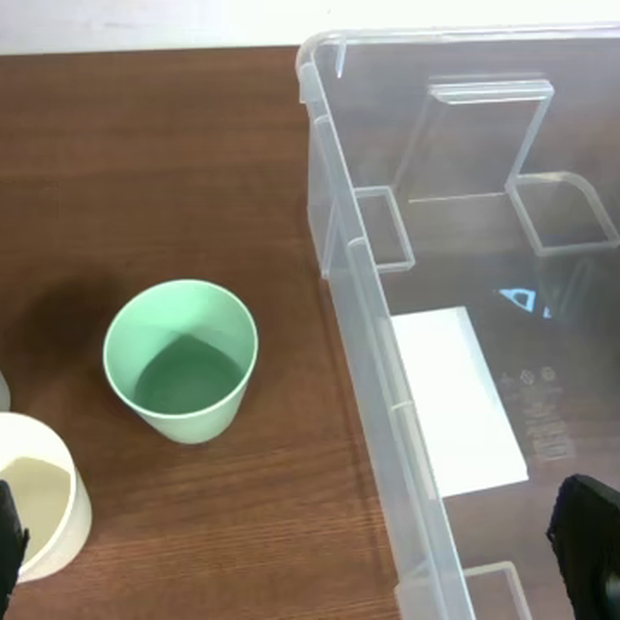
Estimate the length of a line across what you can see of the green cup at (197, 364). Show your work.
Actual span ≈ 7.9 cm
Endpoints: (122, 308), (242, 398)
Span in the image = √((242 − 122)² + (398 − 308)²) = 150 px
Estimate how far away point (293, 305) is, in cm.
39.9
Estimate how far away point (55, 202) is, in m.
0.429
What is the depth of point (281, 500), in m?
0.334
